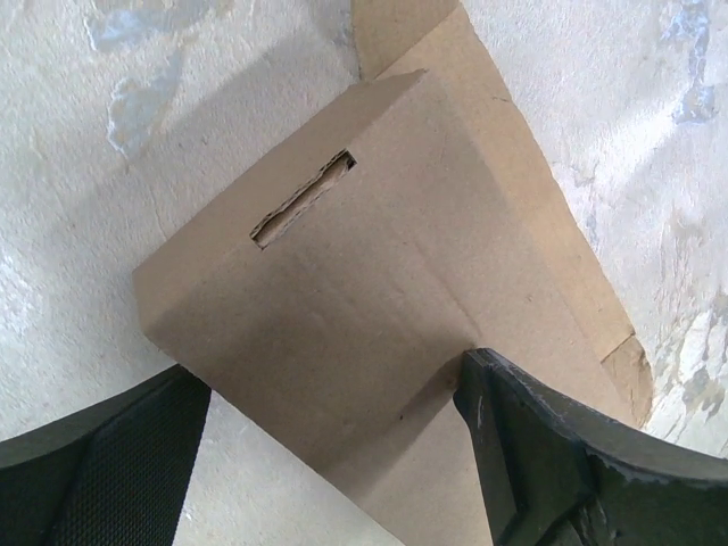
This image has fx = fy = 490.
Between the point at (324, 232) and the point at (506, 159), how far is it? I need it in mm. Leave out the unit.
109

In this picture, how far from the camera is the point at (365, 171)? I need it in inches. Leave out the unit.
4.5

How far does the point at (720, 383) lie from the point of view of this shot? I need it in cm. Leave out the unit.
30.3

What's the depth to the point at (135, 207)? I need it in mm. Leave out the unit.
144

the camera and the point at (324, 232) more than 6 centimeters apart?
yes

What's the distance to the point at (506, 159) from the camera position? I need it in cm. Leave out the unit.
19.2

